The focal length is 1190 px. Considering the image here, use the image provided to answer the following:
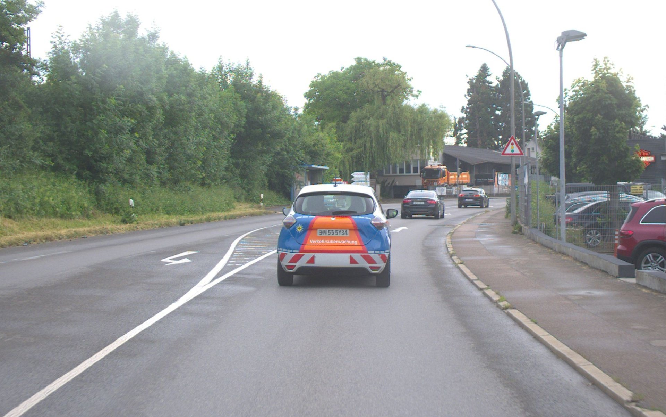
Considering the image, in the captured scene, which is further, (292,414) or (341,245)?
(341,245)

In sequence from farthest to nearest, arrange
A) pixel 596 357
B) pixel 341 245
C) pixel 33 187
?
pixel 33 187, pixel 341 245, pixel 596 357

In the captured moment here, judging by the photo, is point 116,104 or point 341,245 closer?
point 341,245

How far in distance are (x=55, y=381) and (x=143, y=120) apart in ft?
116

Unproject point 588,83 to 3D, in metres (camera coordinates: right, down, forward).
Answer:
(7.77, -3.61, 35.81)

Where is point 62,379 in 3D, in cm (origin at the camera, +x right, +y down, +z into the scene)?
(-203, 132, 900)

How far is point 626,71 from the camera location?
3530 centimetres

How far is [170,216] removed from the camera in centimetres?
4669

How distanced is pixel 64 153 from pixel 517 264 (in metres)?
24.5

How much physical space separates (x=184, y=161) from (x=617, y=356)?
154ft

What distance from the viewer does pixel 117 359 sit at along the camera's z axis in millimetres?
10072

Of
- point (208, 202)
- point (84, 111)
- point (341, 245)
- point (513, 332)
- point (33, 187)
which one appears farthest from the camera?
point (208, 202)

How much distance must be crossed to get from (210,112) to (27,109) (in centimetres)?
2201

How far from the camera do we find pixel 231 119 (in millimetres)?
67584

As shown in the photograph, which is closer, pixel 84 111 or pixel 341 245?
pixel 341 245

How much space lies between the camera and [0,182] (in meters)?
34.2

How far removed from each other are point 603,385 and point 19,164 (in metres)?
30.7

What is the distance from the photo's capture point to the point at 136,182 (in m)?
48.8

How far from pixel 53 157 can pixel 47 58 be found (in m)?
3.46

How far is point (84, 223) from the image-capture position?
37293 millimetres

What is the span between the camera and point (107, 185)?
142 feet

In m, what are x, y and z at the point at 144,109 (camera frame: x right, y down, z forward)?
(-7.30, -3.67, 46.63)

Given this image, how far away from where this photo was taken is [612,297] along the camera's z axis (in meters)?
15.6
